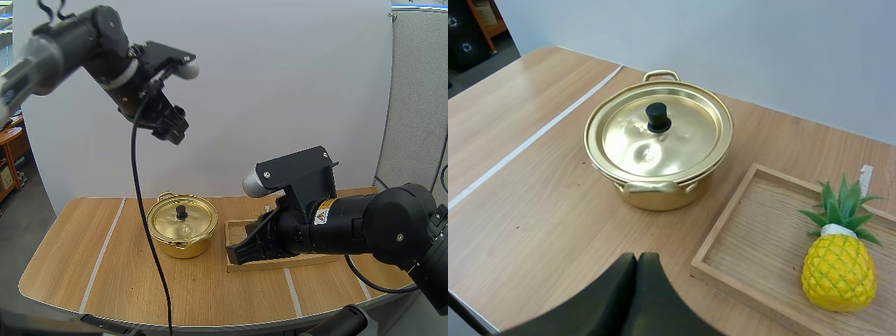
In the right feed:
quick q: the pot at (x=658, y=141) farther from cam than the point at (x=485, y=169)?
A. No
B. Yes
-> A.
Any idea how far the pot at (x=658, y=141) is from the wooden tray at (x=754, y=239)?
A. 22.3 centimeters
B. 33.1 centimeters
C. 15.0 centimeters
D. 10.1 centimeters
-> C.
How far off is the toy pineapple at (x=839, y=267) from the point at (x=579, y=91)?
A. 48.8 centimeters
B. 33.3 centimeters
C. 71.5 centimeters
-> A.
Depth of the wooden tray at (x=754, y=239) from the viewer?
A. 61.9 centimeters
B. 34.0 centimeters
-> B.
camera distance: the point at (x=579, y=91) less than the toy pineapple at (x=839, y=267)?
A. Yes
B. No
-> B.
